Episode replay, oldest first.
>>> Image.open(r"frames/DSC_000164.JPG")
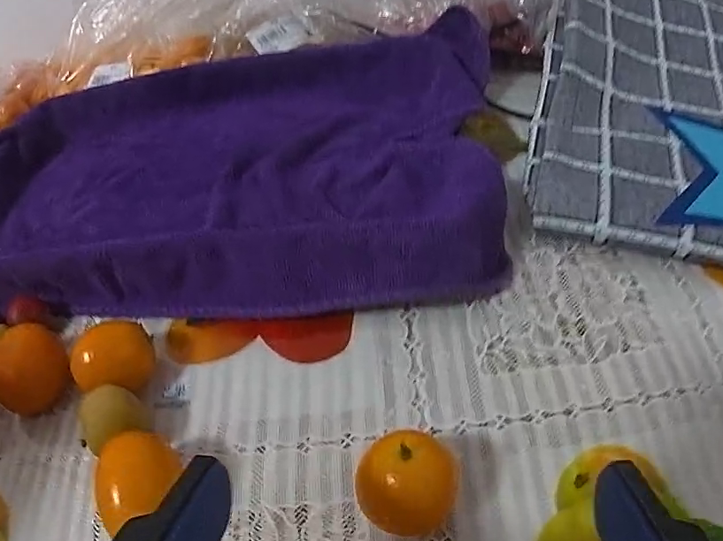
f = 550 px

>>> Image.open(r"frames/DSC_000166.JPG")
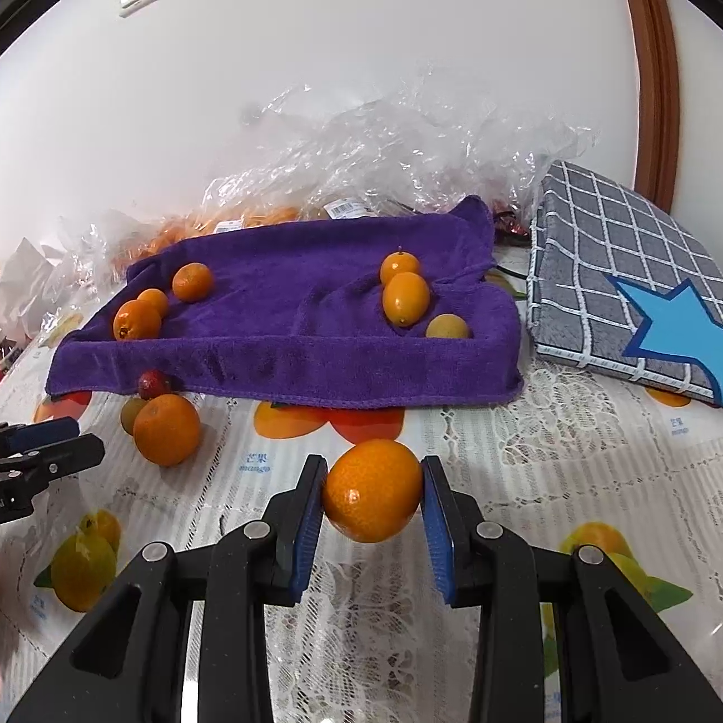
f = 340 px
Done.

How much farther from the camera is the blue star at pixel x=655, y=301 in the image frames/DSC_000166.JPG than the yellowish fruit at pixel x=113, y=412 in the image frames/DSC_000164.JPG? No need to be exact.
32 mm
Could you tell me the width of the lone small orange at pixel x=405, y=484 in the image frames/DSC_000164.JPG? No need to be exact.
31 mm
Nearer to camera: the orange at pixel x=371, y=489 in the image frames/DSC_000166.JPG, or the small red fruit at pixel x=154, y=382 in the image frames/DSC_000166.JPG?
The orange
